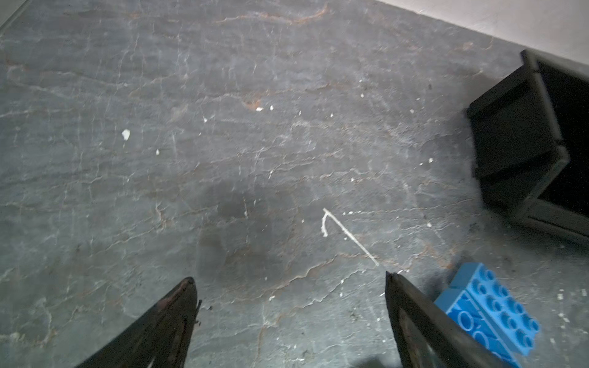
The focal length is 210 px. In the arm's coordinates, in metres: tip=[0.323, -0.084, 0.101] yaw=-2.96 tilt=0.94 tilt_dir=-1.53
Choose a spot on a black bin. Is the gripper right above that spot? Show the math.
Black bin: at (528, 118)
Spot straight below the gripper: (272, 290)
Gap right in the picture ≈ 0.258 m
Gap up in the picture ≈ 0.147 m
Picture right, in the arm's axes = (cos(yaw), sin(yaw)) = (cos(-2.96), sin(-2.96)) = (-0.984, -0.181)
Picture up, in the arm's axes = (-sin(yaw), cos(yaw)) = (0.181, -0.984)
Move = gap right × picture right + gap up × picture up = 0.258 × (-0.984, -0.181) + 0.147 × (0.181, -0.984) = (-0.227, -0.191) m
New position = tip + move = (0.323, -0.084) + (-0.227, -0.191) = (0.096, -0.275) m
Length of the move = √((-0.227)² + (-0.191)²) = 0.297 m
Lined up (within 0.02 m)? 0.297 ≥ 0.02, so no
